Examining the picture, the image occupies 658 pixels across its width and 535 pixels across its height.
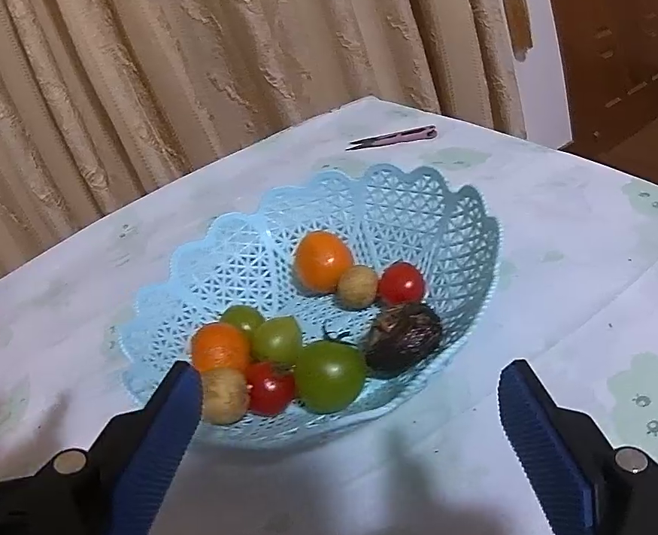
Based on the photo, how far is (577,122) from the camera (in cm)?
146.5

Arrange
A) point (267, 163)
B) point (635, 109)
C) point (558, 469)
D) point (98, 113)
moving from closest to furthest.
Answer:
point (558, 469), point (267, 163), point (98, 113), point (635, 109)

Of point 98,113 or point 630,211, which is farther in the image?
point 98,113

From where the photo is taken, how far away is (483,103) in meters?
1.067

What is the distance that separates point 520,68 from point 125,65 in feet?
3.719

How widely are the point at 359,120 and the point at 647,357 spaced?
45.8 cm

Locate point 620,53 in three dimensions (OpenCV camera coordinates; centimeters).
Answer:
(116.9, -84.9, 143.8)

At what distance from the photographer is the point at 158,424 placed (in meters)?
0.088

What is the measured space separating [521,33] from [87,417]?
141.4 cm

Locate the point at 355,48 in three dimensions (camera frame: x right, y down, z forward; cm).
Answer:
(5.7, -49.4, 96.2)

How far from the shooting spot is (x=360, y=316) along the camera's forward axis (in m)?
0.269

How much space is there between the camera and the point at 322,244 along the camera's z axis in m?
0.288

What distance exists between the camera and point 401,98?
3.519ft

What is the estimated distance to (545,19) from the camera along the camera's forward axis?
1.221 metres

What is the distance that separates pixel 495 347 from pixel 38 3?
94.0 centimetres

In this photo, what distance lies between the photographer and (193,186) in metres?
0.548

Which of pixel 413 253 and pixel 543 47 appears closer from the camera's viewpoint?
pixel 413 253

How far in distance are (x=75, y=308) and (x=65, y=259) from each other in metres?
0.144

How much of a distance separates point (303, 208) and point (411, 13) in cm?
85.1

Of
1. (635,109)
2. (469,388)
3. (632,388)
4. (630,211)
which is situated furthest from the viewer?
(635,109)

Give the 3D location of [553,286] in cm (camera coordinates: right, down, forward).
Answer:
(12.5, 1.1, 23.6)

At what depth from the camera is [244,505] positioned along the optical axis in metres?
0.195

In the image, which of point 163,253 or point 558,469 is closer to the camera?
point 558,469
